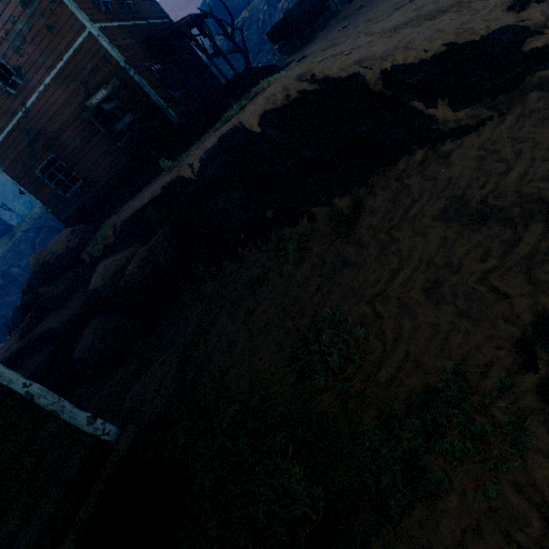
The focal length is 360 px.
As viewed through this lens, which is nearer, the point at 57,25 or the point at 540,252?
the point at 540,252

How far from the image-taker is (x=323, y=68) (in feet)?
26.3

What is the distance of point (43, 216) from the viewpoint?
118 feet

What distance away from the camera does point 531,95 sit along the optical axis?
5.09 metres

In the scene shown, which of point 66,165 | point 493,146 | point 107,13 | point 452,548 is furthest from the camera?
point 66,165

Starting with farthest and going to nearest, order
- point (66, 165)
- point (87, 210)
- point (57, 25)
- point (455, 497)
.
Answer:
point (87, 210), point (66, 165), point (57, 25), point (455, 497)

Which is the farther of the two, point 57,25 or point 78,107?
point 78,107

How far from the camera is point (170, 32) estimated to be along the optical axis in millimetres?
14707

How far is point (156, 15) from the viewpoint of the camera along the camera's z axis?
686 inches

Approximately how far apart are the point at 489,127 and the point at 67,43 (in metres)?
14.5

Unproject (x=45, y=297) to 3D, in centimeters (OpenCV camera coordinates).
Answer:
(-752, 70, 1253)

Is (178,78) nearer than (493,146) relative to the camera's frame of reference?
No

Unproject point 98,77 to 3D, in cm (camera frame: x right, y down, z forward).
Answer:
(-650, -741, 1350)

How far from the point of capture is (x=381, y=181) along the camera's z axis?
253 inches

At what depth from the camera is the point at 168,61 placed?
15737 millimetres

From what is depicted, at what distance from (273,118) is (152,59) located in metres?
9.97

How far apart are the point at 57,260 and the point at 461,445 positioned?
1352cm

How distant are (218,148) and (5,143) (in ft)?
39.2

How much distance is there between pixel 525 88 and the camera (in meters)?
5.19

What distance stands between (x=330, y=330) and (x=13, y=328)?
16.0m

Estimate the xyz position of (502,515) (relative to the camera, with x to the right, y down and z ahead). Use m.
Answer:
(1.53, 1.59, 2.33)

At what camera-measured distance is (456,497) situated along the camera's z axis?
2566 mm

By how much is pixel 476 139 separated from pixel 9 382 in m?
6.92
